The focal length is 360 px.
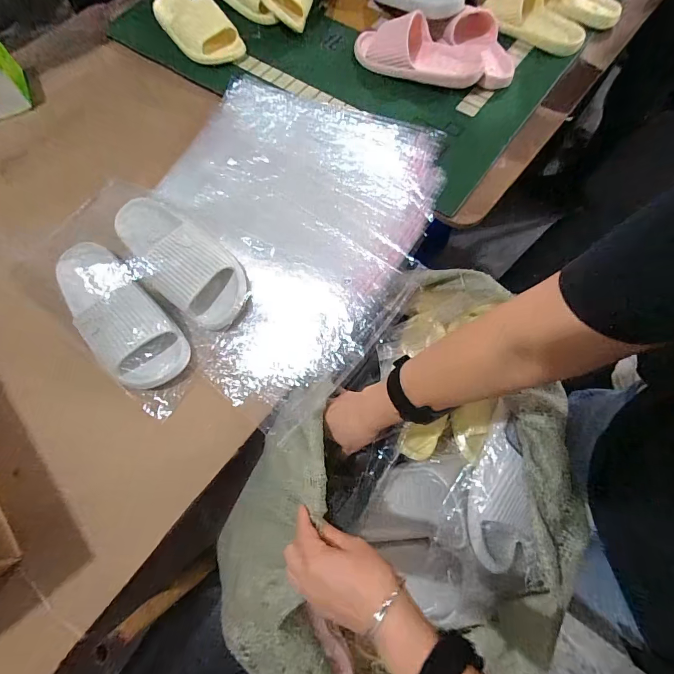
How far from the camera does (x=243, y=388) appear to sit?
0.502m

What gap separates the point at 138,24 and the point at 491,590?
49.90 inches

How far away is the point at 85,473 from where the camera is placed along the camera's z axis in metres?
0.482

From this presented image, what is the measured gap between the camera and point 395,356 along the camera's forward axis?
19.96 inches

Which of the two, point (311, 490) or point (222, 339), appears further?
point (222, 339)

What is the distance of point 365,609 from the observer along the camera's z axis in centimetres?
29.2

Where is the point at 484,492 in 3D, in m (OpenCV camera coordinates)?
(0.192, 0.203, 0.473)

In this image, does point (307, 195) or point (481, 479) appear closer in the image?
point (481, 479)

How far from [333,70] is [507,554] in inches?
35.45

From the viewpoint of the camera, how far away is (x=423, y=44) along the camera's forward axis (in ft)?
2.292

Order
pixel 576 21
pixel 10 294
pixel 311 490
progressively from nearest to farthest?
pixel 311 490
pixel 10 294
pixel 576 21

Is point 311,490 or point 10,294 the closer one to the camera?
point 311,490

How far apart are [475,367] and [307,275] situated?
304 millimetres

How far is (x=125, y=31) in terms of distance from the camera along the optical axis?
32.10 inches

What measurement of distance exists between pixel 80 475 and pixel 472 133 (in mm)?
850

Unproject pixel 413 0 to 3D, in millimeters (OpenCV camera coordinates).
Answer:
(158, -692, 741)

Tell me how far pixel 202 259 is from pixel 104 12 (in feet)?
2.732

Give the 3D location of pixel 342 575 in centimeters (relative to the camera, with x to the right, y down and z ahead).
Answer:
(0.5, 20.0, 30.5)

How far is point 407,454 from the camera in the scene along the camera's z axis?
0.534 metres

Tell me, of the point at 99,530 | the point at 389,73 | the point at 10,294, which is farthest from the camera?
the point at 389,73

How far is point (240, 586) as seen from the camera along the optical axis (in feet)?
1.422

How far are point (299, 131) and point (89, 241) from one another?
1.300ft

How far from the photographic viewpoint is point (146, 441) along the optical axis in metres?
0.492
